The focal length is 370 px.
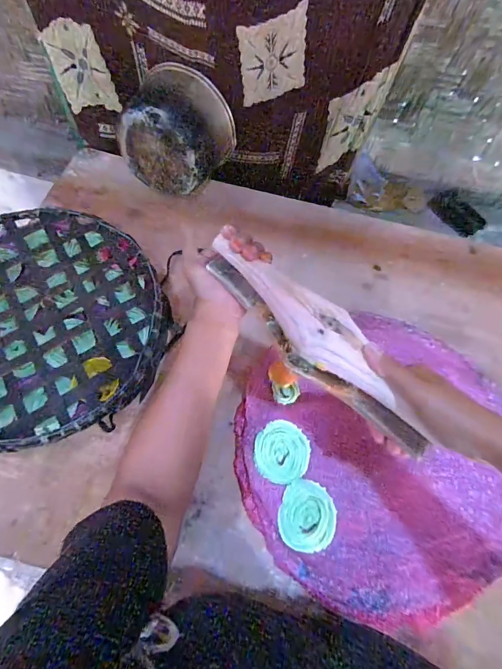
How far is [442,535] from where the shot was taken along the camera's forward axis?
1.634 ft

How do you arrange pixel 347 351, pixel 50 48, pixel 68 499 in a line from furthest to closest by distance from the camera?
pixel 50 48 → pixel 68 499 → pixel 347 351

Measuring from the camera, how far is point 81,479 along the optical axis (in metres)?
0.470

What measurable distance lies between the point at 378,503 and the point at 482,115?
2.214 feet

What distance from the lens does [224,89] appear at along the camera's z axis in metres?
0.556

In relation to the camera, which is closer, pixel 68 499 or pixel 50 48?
pixel 68 499

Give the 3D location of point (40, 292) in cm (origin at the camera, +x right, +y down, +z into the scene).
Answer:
(-31.8, -6.5, 52.3)

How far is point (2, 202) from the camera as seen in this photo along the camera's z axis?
923 mm

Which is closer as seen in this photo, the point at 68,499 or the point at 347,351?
the point at 347,351

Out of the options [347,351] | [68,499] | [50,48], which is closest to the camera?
[347,351]

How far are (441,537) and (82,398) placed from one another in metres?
0.483

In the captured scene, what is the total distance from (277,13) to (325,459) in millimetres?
591

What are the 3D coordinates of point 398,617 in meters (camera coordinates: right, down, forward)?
(0.163, 0.317, 0.462)

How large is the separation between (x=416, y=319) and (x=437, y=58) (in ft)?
1.404

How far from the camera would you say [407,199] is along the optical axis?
2.711 feet

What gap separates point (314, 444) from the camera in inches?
20.56

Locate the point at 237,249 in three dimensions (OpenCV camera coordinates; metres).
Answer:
(-0.015, -0.090, 0.379)

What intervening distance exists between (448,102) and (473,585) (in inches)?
28.77

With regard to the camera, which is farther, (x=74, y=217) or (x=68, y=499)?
(x=74, y=217)

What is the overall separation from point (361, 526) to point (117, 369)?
0.372 metres

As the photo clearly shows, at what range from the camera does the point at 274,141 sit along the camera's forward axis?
60.9 cm

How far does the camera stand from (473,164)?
0.749 metres

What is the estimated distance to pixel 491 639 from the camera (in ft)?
1.522
